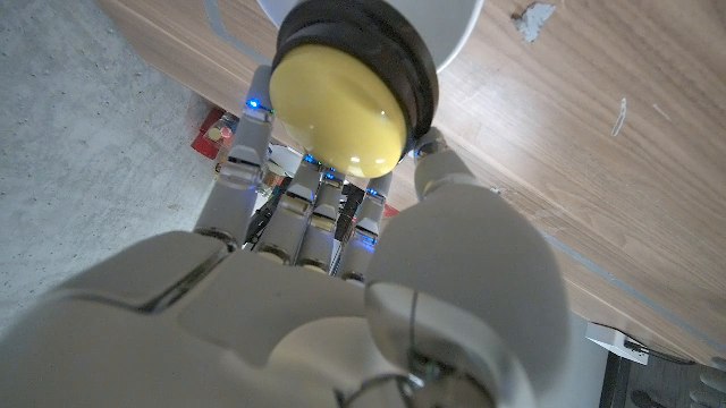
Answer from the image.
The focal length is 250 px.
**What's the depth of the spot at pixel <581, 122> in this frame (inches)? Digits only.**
8.3

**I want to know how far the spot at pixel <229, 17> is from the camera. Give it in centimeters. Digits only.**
29.1

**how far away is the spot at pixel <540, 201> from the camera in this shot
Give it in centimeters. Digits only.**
33.4

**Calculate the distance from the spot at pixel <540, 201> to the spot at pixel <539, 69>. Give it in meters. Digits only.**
0.200

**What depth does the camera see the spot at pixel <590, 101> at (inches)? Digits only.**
7.6

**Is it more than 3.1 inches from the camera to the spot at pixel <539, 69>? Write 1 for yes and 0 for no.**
1

